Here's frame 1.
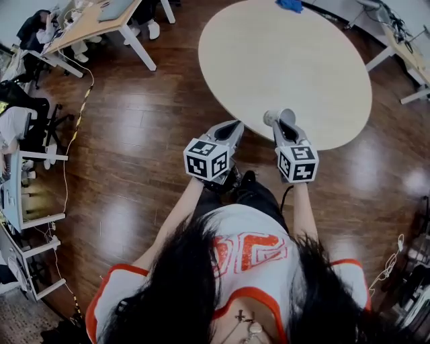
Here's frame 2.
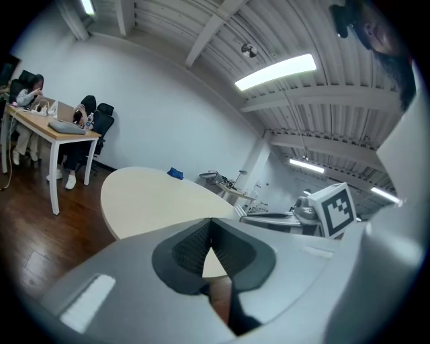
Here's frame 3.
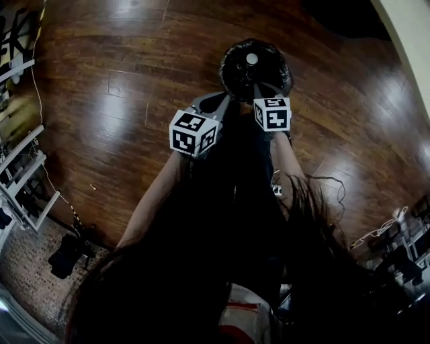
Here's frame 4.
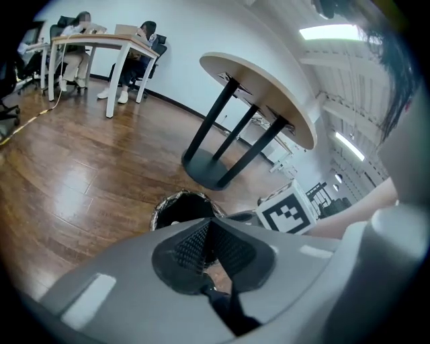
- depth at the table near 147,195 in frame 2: 1.4 feet
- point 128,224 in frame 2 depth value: 0.7 feet
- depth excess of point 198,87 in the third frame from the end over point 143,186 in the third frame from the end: 4.3 feet
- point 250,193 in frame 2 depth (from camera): 10.2 feet
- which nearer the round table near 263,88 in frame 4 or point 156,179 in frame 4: the round table near 263,88 in frame 4
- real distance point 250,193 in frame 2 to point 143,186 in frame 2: 10.3 feet
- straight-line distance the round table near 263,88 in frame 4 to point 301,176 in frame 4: 19.4 feet
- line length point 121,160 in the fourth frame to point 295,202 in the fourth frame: 2.7 feet
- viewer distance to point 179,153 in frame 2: 6.7 feet
